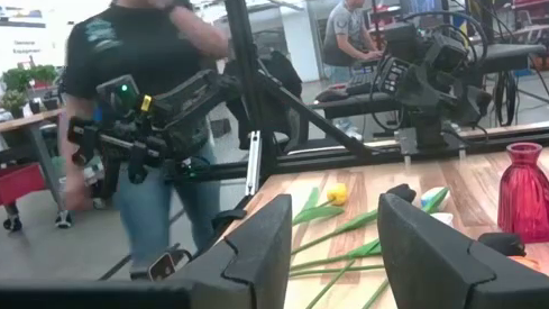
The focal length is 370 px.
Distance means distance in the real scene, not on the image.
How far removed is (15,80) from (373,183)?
11.729ft

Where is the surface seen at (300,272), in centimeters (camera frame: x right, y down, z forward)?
(3.3, 14.5, 45.4)

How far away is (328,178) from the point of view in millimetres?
757

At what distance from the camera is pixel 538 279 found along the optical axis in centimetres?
5.9

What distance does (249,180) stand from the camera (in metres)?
0.78

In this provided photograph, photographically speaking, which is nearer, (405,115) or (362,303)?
(362,303)

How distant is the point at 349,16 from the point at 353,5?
13.2 centimetres

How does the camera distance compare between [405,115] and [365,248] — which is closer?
[365,248]

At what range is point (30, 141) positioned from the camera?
10.455 feet

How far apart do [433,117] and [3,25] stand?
4.51 meters

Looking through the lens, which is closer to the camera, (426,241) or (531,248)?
(426,241)

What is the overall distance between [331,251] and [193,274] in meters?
0.45

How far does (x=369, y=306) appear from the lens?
37.2cm

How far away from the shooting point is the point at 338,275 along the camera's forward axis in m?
0.43

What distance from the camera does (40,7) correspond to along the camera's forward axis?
3.94 m

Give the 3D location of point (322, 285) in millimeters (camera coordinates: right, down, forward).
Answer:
(57, 152, 423)

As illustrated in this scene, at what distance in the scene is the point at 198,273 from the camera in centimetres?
6.3
